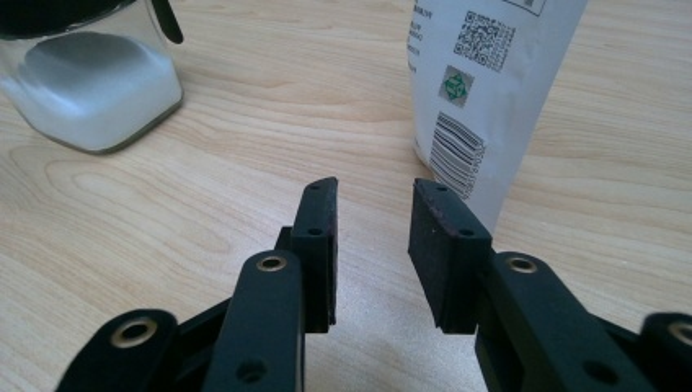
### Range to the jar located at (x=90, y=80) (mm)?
The jar located at (x=90, y=80) sits about 168 millimeters away.

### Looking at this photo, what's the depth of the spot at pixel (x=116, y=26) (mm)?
154 millimeters or so.

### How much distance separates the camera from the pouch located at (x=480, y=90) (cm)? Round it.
Depth: 13 centimeters.

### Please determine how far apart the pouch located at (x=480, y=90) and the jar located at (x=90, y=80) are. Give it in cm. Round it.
That's roughly 18 centimeters.

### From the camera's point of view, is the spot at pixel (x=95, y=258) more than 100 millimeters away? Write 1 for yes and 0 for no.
1

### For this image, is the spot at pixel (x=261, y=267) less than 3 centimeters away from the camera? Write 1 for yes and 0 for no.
0

